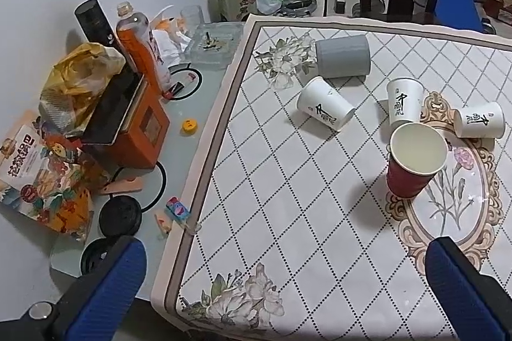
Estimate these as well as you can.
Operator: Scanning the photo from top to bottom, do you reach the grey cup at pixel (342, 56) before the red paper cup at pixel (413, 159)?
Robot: yes
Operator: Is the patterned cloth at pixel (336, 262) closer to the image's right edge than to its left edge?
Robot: yes
